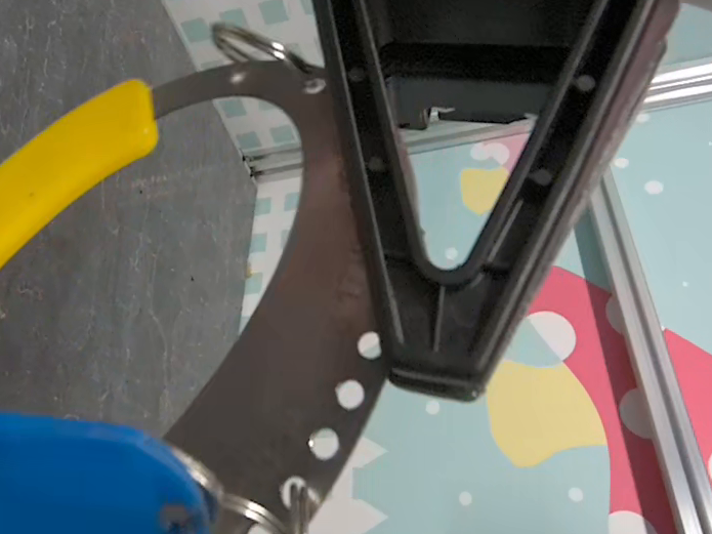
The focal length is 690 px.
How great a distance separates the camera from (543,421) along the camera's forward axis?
692 mm

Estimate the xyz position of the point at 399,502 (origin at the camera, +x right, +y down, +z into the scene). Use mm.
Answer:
(36, 206, 678)

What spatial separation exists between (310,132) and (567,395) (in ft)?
2.006

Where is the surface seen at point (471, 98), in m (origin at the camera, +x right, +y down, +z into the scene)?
(0.022, -0.032, 0.139)

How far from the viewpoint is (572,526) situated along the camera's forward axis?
0.636 m

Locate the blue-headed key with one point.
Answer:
(25, 485)

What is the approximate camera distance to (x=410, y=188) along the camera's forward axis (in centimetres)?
11.3

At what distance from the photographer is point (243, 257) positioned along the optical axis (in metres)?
0.828

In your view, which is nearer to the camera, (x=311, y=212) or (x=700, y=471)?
(x=311, y=212)

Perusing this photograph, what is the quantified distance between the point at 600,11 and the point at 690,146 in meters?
0.801

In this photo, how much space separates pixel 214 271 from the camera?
735 mm

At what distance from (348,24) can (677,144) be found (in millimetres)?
807

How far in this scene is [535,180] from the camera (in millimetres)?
108

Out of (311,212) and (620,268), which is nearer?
(311,212)

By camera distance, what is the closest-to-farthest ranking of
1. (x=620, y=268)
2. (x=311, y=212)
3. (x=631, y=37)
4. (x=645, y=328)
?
(x=631, y=37) → (x=311, y=212) → (x=645, y=328) → (x=620, y=268)

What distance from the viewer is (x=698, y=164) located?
0.808 m

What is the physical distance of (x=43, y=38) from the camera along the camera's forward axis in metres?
0.473

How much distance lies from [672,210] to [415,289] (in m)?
0.755
